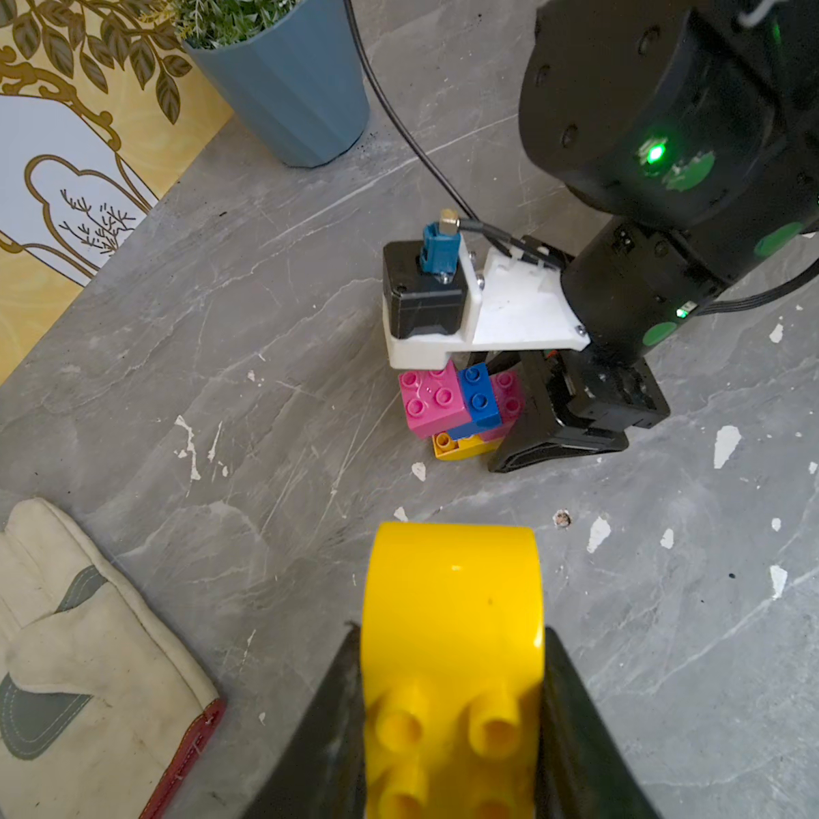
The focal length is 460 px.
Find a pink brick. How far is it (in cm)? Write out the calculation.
Location: (429, 390)
Edge pixels: (404, 408), (460, 390)
Size in pixels = sqrt((460 - 404)^2 + (408 - 390)^2) = 59 px
True size: about 3.1 cm
Depth = focal length * true size / size in pixels = 460 * 3.1 / 59 = 24.2 cm
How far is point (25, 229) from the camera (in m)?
0.438
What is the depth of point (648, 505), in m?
0.270
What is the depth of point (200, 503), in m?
0.347
